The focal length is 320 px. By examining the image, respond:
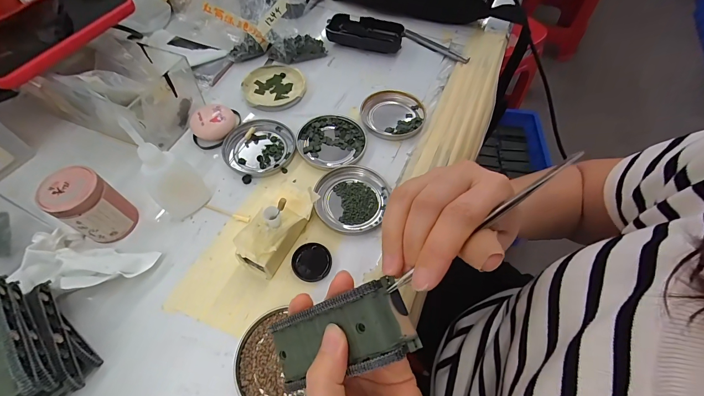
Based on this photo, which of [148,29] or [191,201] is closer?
[191,201]

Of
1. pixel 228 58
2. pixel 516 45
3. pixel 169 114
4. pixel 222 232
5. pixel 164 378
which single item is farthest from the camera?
pixel 516 45

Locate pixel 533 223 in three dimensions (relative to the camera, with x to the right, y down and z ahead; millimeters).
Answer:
(193, 27, 334)

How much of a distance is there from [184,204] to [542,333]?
1.068 feet

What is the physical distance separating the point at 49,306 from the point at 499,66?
56.9 cm

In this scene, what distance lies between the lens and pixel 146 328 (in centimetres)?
26.2

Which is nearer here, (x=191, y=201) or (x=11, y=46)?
(x=191, y=201)

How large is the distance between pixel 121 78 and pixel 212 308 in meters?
0.251

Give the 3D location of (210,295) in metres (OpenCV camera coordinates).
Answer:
(-0.124, 0.085, 0.275)

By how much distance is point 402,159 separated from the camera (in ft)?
1.191

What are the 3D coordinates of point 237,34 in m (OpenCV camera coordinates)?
(-0.160, -0.230, 0.442)

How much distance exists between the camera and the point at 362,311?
0.180 metres

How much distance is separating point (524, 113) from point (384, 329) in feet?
3.610

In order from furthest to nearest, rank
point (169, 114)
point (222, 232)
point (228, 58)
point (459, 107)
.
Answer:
point (228, 58) > point (459, 107) > point (169, 114) > point (222, 232)

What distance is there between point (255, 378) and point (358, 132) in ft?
0.880

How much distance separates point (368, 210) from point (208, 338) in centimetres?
18.0

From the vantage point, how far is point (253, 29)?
1.402ft

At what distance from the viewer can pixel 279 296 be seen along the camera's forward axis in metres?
0.278

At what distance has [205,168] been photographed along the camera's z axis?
34.5 cm

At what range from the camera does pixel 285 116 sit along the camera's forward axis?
0.384m

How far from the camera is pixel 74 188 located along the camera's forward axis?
257mm

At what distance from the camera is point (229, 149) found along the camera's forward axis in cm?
36.1

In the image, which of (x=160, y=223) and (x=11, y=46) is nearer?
(x=160, y=223)
